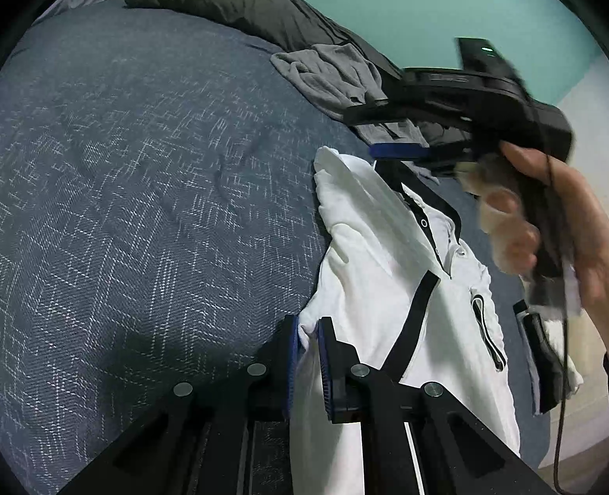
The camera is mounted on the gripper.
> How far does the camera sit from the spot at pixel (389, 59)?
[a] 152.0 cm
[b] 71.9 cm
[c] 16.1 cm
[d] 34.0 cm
[b] 71.9 cm
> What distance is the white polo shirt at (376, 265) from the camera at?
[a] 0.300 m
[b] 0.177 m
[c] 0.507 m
[b] 0.177 m
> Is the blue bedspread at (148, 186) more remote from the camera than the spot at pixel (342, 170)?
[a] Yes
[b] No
[b] No
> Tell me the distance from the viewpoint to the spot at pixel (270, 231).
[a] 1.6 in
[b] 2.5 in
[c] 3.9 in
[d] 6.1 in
[d] 6.1 in
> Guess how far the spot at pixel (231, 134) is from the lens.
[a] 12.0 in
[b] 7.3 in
[b] 7.3 in
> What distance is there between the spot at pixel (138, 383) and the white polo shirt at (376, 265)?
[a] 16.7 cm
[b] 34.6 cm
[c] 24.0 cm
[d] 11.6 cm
[a] 16.7 cm
